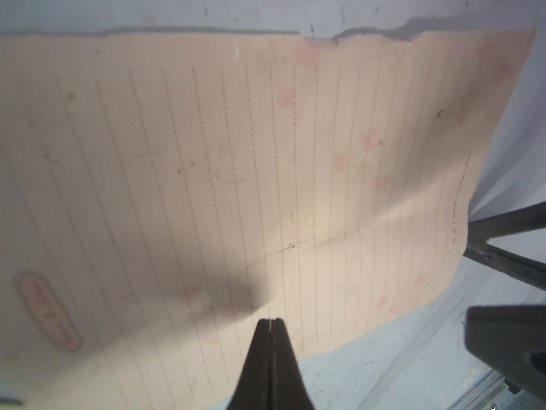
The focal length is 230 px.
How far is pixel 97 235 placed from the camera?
72 mm

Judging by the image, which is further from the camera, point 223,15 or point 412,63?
point 412,63

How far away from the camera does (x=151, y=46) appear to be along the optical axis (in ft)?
0.199

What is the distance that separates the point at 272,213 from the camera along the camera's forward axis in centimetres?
9.0

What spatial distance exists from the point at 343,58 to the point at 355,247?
0.245ft

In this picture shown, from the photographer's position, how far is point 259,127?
0.247 feet

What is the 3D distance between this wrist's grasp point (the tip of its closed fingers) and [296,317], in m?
0.022

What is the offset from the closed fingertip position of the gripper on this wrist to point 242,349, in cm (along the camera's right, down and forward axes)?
(-1.5, 1.5, 1.4)

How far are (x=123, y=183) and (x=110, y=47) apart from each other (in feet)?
0.111

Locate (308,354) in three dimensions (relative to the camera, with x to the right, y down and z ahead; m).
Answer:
(0.020, 0.077, 0.128)

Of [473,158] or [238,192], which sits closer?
[238,192]

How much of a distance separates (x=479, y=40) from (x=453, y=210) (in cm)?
7.6

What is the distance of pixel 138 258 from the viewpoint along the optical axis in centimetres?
7.9

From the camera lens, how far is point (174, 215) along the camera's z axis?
7.8cm

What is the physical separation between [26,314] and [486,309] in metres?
0.151

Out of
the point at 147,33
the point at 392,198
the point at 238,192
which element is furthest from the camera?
the point at 392,198

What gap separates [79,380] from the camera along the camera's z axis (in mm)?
87

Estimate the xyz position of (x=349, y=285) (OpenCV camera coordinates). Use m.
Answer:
(0.039, 0.038, 0.117)

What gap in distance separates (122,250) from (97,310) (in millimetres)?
23

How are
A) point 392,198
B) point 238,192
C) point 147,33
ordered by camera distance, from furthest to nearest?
1. point 392,198
2. point 238,192
3. point 147,33

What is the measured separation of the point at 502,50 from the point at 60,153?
16.6 centimetres

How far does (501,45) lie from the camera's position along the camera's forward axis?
0.096 metres

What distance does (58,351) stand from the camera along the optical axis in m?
0.080

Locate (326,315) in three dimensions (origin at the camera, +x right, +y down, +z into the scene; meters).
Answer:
(0.028, 0.054, 0.120)

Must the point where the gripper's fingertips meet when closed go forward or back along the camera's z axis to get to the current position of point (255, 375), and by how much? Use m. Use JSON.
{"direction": "back", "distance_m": 0.029}

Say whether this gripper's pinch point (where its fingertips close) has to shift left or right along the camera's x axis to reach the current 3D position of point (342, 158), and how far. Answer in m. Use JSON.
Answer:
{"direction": "right", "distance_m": 0.027}

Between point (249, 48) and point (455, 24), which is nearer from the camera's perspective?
point (249, 48)
